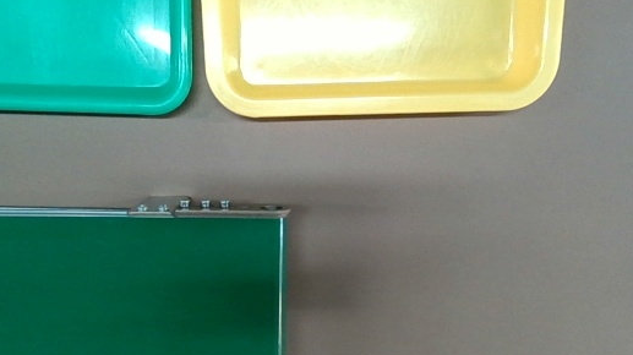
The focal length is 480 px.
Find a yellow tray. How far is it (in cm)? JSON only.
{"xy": [340, 14], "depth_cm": 37.1}
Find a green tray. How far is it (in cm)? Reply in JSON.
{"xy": [55, 11], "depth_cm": 37.2}
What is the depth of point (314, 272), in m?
0.414
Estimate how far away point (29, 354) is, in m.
0.355
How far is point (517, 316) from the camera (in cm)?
42.0
